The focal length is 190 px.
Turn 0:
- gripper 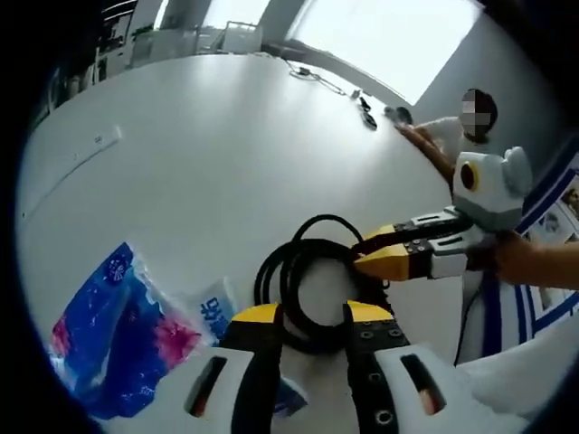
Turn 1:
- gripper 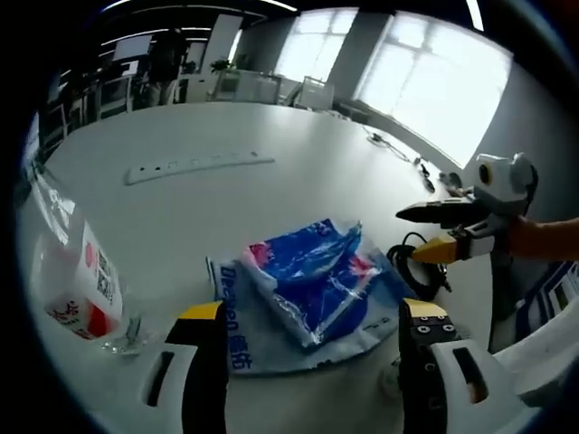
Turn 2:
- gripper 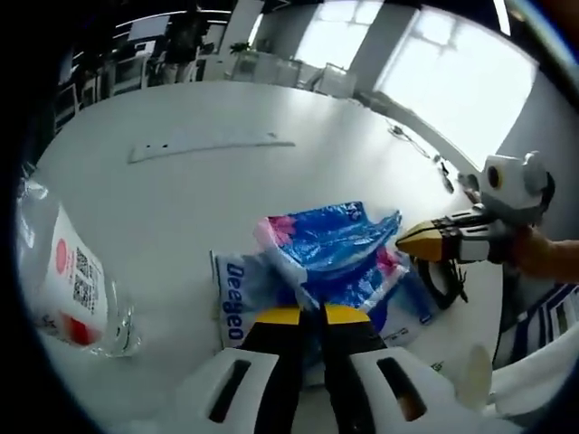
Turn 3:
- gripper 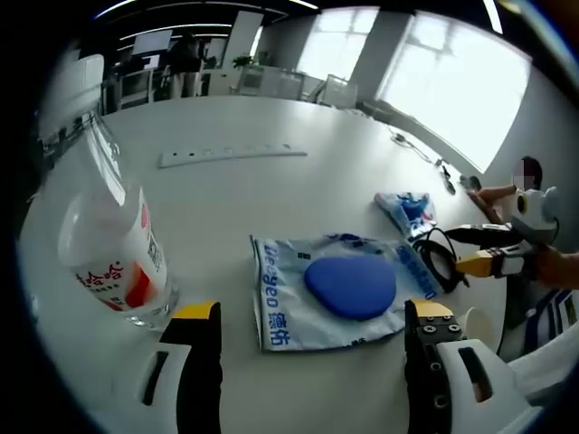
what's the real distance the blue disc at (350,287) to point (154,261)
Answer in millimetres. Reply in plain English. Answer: The actual distance between the blue disc at (350,287) and point (154,261) is close to 165mm.
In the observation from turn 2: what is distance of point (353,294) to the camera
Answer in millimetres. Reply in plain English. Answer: As far as I can tell, point (353,294) is 141mm from the camera.
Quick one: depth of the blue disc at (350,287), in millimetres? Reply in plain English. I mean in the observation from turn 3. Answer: The blue disc at (350,287) sits 178mm from the camera.
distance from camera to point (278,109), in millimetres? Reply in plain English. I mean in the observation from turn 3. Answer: Along the camera's viewing axis, point (278,109) is 609mm out.
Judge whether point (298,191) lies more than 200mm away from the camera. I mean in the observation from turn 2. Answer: yep
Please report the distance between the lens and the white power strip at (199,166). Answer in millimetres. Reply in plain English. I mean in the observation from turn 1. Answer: The estimated depth of the white power strip at (199,166) from the camera is 281mm.
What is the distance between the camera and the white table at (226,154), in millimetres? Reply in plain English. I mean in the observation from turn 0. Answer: The white table at (226,154) sits 209mm from the camera.
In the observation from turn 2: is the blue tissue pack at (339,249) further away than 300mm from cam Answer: nope
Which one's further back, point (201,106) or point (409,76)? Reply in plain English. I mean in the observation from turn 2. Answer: Between point (201,106) and point (409,76), the greater distance from the camera belongs to point (409,76).
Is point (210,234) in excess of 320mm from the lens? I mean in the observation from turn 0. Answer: nope
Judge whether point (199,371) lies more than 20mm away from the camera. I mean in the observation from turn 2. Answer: yep
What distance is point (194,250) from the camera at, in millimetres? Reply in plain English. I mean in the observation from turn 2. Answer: The distance between the lens and point (194,250) is 150mm.
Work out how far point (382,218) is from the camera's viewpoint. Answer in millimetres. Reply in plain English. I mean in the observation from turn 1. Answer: Point (382,218) has a depth from the camera of 346mm.
